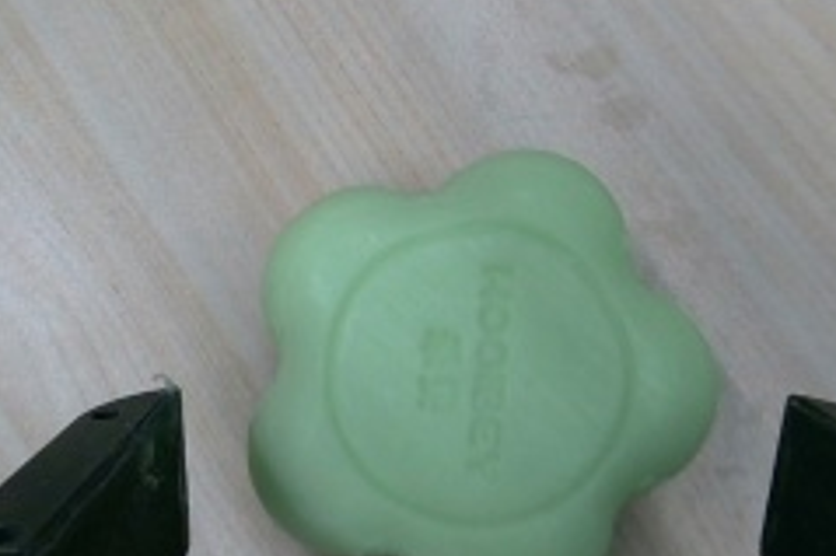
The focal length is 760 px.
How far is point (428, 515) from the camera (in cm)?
9.7
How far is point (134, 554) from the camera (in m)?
0.078
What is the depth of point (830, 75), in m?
0.133
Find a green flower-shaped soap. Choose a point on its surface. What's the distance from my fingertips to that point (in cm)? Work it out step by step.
Where the fingertips would meet: pixel (461, 418), depth ≈ 11.2 cm
Green flower-shaped soap: pixel (491, 396), depth ≈ 9.7 cm
Forward = object depth - fingertip depth = 9.7 - 11.2 = -1.5 cm
Right of the fingertips ≈ 0.3 cm
Down from the fingertips ≈ -0.4 cm
Total distance = √(forward² + right² + down²) = √((-1.5)² + 0.3² + (-0.4)²) = 1.6 cm
